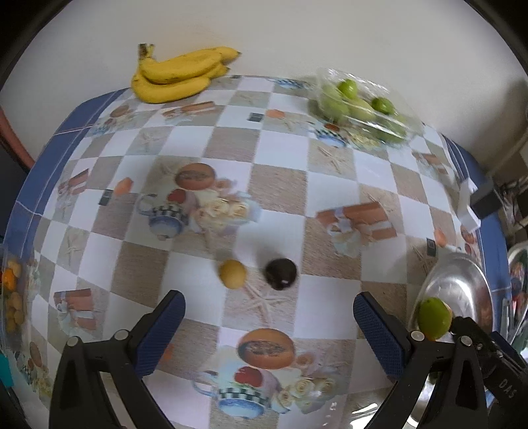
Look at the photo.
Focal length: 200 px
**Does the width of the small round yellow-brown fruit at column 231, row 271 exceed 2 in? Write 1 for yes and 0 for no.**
0

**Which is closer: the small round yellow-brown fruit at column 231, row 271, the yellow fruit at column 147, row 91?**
the small round yellow-brown fruit

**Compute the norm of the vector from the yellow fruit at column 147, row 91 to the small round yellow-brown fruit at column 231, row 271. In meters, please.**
around 0.368 m

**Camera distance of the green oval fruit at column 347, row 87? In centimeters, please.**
around 27.2 cm

